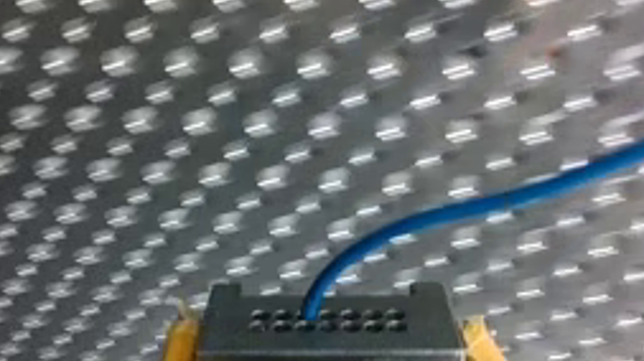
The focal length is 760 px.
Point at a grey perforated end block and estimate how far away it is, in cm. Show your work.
Pixel: (319, 334)
Opposite edges: (197, 355), (464, 355)
Size in pixels = 464 - 197 = 267 px
Actual size ≈ 4.5 cm
Depth = focal length * actual size / size in pixels = 760 * 4.5 / 267 = 12.8 cm
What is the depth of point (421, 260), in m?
0.251
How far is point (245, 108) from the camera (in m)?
0.228
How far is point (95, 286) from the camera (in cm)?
29.9
